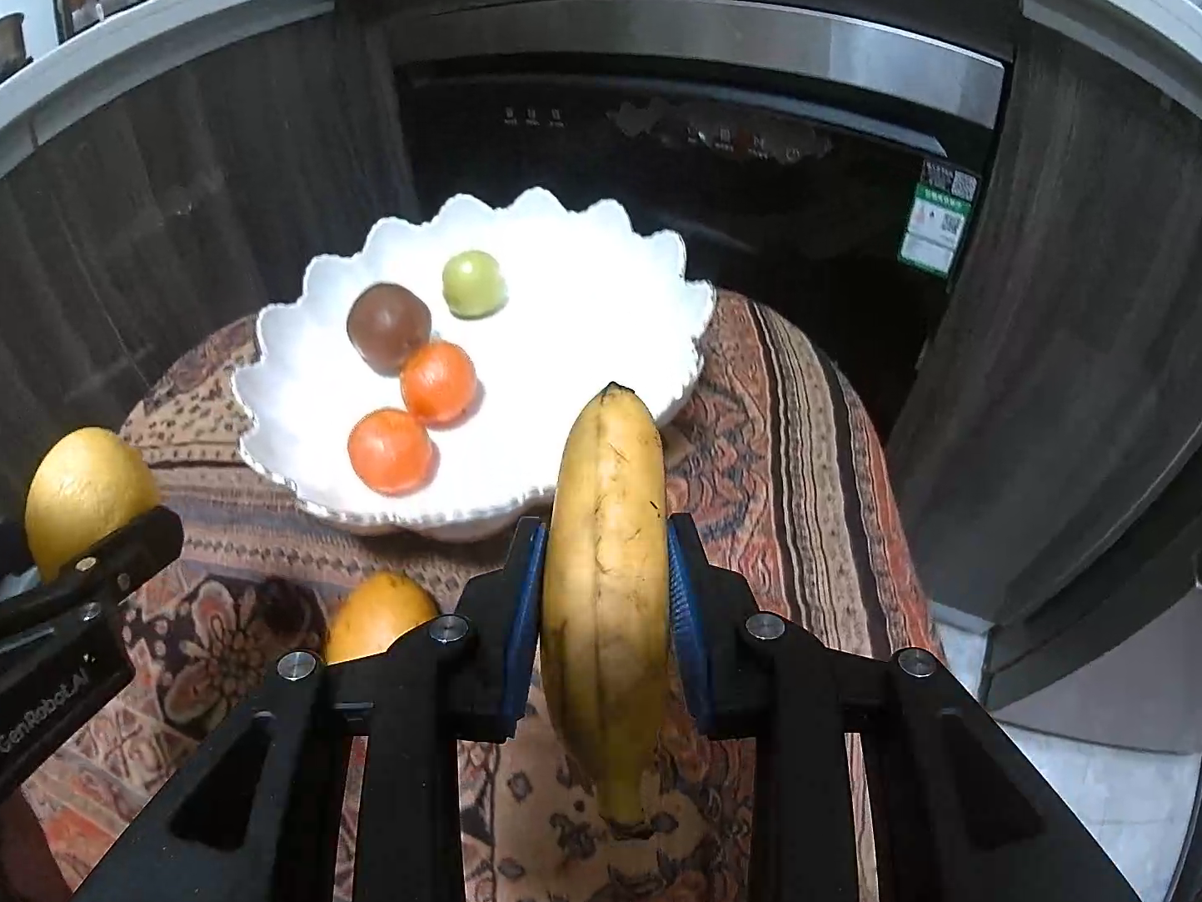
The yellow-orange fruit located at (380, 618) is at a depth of 18.5 cm.
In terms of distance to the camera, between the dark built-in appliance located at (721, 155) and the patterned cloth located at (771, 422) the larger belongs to the dark built-in appliance.
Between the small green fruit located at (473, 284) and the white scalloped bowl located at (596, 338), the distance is 9.7 cm.
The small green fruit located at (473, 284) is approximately 4.5 cm in width.
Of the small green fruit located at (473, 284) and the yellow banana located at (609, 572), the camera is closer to the yellow banana.
